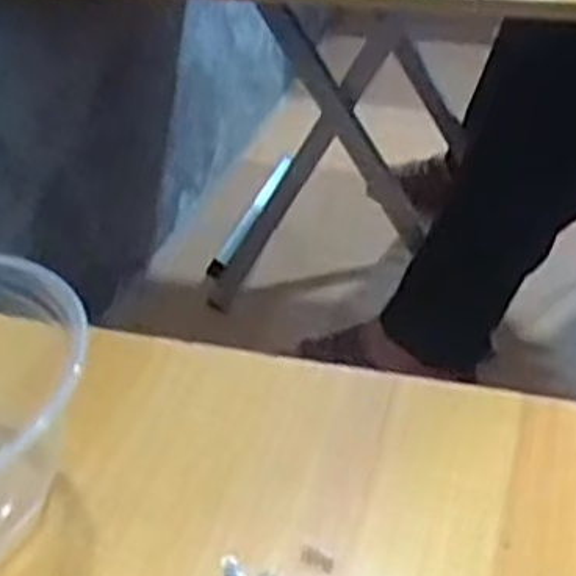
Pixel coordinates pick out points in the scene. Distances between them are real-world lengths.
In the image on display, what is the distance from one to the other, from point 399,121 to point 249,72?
260 mm

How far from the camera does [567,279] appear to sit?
1.417 m

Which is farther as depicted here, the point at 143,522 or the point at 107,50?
the point at 107,50

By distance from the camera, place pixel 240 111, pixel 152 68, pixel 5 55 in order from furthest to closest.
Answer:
pixel 240 111, pixel 152 68, pixel 5 55

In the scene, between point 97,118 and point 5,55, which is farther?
point 97,118

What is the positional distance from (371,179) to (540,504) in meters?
0.794

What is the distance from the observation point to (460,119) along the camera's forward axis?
52.22 inches

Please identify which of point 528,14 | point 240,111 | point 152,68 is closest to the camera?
point 528,14

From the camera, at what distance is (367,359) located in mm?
1112

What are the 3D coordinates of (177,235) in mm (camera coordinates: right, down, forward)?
(-162, -78, 1450)

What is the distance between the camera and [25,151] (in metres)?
1.025

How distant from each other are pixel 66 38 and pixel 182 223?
0.425 m

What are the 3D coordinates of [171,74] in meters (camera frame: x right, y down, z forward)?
(-0.165, -0.302, 1.378)

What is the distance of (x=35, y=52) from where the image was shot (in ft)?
3.374

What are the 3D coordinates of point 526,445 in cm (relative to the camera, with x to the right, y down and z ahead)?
(9.0, 5.9, 37.5)

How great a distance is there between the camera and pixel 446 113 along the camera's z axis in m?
1.339

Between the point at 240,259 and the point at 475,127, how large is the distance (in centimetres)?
35.9

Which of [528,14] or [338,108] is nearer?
[528,14]

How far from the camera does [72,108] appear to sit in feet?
3.658

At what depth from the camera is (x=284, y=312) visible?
1.309 m

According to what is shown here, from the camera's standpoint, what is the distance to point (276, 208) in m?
1.261

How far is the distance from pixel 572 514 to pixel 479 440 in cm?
4.7

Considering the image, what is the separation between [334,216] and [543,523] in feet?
3.465
